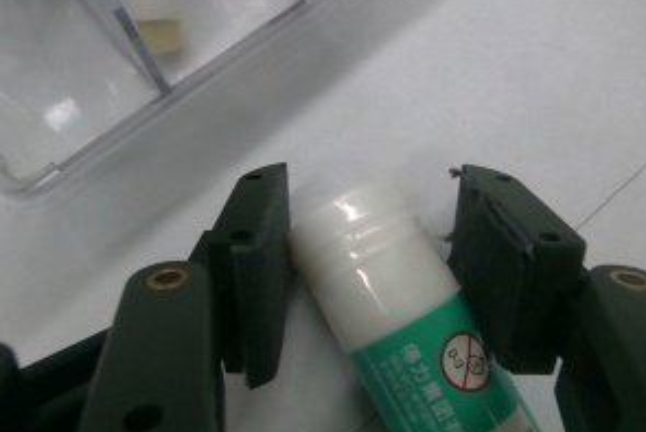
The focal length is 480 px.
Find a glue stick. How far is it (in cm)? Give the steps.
Position in the image: (412, 325)
Edge pixels: (375, 402), (483, 340)
Size in pixels = √((483 − 375)² + (402 − 340)²) = 125 px
Actual size ≈ 2.3 cm
Distance = focal length × actual size / size in pixels = 480 × 2.3 / 125 = 8.8 cm
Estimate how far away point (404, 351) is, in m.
0.082
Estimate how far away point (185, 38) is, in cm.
11.4
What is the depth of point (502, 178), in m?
0.087
